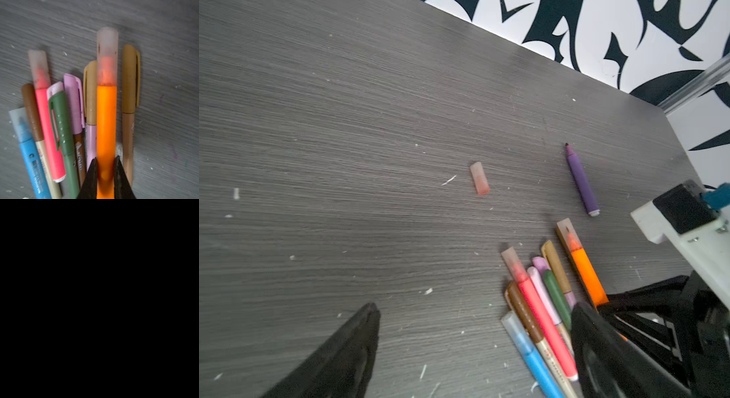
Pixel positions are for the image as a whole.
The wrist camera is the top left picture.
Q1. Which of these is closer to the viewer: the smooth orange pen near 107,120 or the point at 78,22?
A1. the smooth orange pen near 107,120

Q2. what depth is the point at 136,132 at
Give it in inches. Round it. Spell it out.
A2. five inches

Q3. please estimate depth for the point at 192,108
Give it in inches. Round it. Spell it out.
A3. four inches

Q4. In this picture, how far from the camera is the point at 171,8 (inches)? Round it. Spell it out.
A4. four inches

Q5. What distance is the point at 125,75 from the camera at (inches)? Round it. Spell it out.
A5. four inches

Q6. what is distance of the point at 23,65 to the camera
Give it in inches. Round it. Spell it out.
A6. five inches

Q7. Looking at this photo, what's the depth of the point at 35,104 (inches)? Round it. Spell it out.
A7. five inches

